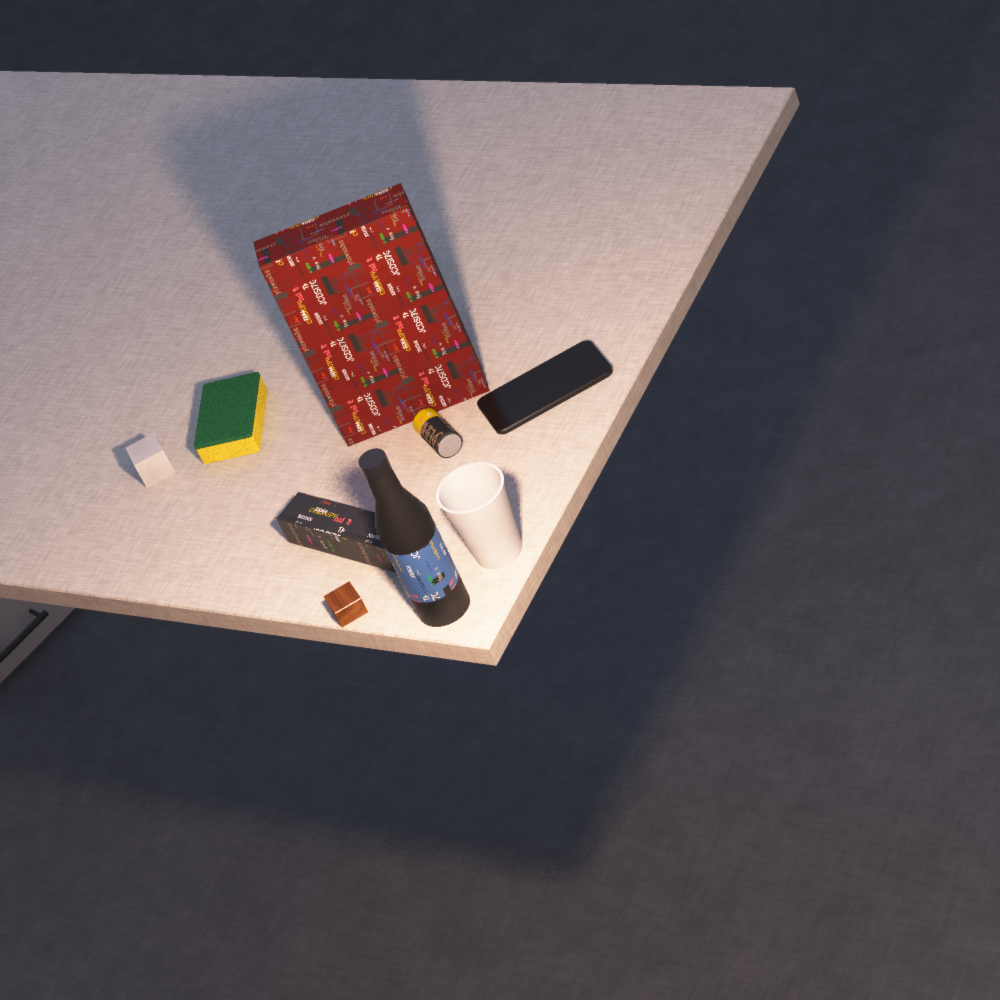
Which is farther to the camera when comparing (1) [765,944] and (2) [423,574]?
(1) [765,944]

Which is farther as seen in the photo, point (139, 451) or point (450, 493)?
point (139, 451)

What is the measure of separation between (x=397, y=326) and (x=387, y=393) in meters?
0.095

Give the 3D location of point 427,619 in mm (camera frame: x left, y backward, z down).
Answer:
(78, -3182, 129)

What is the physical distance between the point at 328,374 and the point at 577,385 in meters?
0.286

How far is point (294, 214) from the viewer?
12.510ft

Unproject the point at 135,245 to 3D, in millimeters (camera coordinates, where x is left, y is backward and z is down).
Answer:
(480, -3879, -335)

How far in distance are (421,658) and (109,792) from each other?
1.679 feet

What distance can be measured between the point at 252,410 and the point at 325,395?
144 mm

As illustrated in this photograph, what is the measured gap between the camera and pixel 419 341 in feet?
11.055

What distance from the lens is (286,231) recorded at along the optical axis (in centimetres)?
329.1

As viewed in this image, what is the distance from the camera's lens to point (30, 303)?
3863 mm

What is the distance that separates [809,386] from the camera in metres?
4.568

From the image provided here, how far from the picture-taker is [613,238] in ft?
11.695

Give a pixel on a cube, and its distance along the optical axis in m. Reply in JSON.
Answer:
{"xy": [150, 460], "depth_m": 3.493}

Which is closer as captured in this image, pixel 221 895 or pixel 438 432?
pixel 438 432

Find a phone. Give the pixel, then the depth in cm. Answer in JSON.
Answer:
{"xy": [544, 387], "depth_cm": 339.7}

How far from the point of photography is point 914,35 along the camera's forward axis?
511.6cm

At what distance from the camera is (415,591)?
3.150 meters
